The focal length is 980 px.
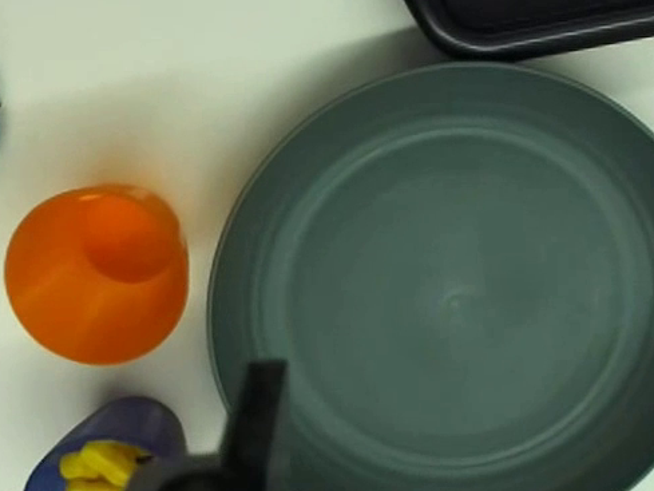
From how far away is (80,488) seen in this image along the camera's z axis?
44.4 cm

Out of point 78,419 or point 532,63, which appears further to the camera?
point 78,419

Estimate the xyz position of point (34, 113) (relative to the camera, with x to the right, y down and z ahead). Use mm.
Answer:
(-142, -64, 484)

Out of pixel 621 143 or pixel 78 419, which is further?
pixel 78 419

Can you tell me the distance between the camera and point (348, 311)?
504 mm

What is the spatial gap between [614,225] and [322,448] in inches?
7.44

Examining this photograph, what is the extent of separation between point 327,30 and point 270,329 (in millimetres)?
152

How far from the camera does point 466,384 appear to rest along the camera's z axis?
0.51m

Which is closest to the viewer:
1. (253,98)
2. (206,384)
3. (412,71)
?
(412,71)

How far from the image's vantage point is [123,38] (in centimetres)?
47.5

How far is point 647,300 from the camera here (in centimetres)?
49.5

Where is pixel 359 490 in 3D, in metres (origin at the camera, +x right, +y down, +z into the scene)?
(0.017, 0.129, 0.513)

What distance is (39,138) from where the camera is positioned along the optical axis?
1.595 feet

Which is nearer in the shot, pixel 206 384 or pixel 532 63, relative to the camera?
pixel 532 63

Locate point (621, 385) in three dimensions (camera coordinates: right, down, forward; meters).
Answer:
(0.154, 0.074, 0.508)

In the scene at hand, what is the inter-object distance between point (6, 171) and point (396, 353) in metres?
0.22

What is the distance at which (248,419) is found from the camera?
133 mm

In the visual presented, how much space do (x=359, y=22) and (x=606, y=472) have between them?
0.26 metres

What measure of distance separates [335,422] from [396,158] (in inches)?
5.68

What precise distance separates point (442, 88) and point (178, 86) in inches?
5.02

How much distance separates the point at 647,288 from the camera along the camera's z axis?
1.617 ft

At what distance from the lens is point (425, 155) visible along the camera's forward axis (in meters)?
0.48

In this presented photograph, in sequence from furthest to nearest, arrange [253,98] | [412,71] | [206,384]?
[206,384]
[253,98]
[412,71]
